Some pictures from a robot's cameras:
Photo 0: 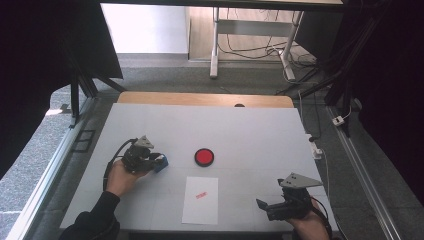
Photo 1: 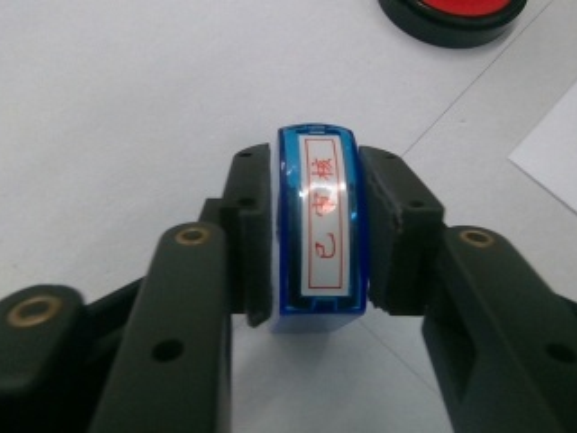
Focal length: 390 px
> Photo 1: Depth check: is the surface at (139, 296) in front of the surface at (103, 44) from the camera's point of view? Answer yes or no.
yes
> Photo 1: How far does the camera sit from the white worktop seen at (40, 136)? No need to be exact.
approx. 6 in
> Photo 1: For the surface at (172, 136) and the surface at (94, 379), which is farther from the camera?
the surface at (172, 136)
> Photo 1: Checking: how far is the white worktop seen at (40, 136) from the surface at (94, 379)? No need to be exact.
approx. 5 in
